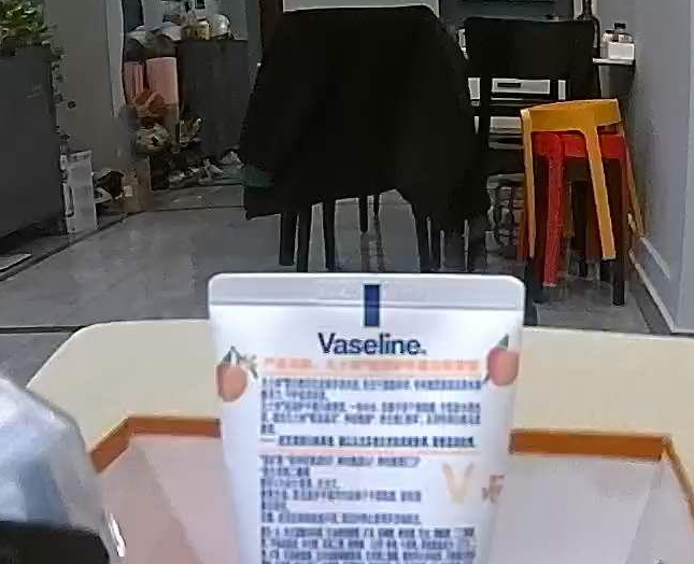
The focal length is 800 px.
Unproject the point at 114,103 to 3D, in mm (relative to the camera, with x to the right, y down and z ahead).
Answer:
(-1463, -1172, 4869)

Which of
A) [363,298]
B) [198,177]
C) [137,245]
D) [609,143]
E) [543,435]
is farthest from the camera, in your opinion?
[198,177]

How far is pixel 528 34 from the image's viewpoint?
98.99 inches

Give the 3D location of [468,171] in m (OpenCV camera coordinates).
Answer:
(0.339, -0.318, 2.235)

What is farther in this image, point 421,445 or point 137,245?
point 137,245

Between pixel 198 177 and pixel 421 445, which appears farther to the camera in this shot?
pixel 198 177

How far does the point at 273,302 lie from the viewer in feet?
0.34

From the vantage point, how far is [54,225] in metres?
4.02

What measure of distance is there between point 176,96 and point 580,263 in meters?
3.85

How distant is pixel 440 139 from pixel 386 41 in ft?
1.03

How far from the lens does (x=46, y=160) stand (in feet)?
12.32

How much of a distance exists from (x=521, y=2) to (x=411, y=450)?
5.04 metres

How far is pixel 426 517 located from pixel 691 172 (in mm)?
1791

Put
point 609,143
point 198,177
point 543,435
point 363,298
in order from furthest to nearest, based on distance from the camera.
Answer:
point 198,177 → point 609,143 → point 543,435 → point 363,298

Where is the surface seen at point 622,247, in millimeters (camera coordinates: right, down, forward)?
(816, -124, 2289)

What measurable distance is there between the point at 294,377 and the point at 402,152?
2158 mm

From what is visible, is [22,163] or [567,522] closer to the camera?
[567,522]

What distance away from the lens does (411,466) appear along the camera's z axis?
0.349ft

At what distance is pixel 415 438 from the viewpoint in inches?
4.17

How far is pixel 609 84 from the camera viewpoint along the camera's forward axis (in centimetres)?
265.4

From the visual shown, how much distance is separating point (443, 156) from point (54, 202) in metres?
2.38

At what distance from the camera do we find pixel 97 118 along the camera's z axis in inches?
183.67

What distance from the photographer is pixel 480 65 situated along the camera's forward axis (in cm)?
260.6
